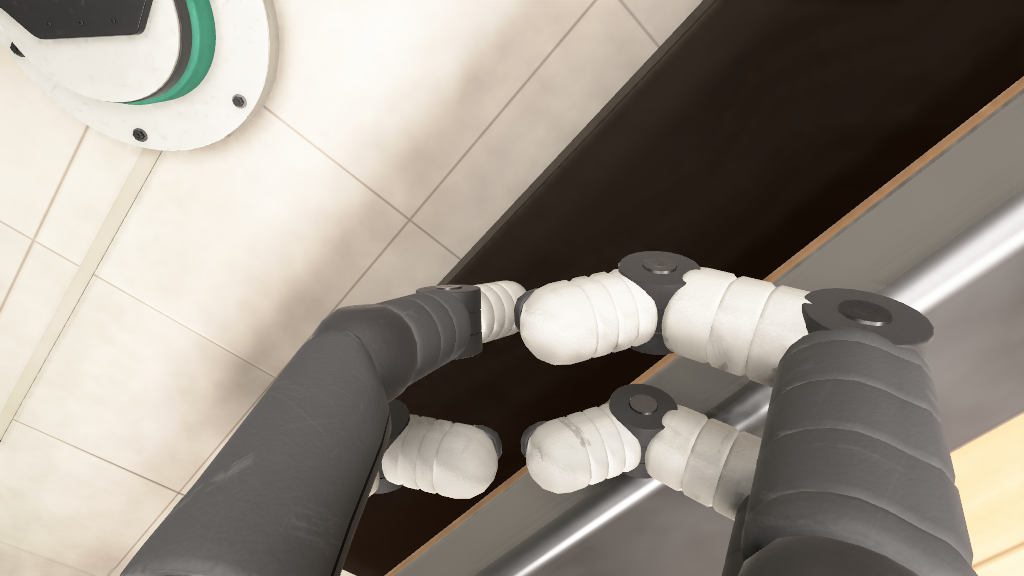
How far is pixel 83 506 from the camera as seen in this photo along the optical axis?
1459mm

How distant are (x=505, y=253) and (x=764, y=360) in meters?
0.75

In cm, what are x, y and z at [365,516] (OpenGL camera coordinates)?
(-36.1, -56.3, -114.1)

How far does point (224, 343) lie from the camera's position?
1187 mm

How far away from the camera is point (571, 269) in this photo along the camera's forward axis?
0.84 meters

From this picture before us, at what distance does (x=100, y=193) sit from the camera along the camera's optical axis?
3.271 feet

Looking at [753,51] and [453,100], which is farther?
[453,100]

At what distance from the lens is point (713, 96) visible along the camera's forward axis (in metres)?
0.71

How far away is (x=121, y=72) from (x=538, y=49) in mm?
715

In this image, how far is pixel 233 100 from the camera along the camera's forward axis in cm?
86.8

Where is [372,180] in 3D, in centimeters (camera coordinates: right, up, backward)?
(-30.2, 23.2, -100.1)

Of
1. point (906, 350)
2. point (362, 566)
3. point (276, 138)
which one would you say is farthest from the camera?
point (362, 566)

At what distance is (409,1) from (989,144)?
938mm

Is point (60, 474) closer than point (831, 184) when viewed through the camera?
No

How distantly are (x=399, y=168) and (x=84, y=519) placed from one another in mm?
1591

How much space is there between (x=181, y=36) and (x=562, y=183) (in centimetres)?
66.1

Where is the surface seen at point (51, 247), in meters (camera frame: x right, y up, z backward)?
(-1.045, 0.092, -1.051)

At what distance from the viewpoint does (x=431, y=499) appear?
111.9cm

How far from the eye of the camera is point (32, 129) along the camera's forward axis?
36.70 inches

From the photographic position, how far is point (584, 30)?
87.9 centimetres

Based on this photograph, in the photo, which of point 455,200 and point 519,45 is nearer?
point 519,45

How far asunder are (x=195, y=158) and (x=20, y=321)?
2.209 ft

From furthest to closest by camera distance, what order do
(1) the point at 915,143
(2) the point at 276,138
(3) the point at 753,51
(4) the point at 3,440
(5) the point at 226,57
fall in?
(4) the point at 3,440
(2) the point at 276,138
(5) the point at 226,57
(1) the point at 915,143
(3) the point at 753,51
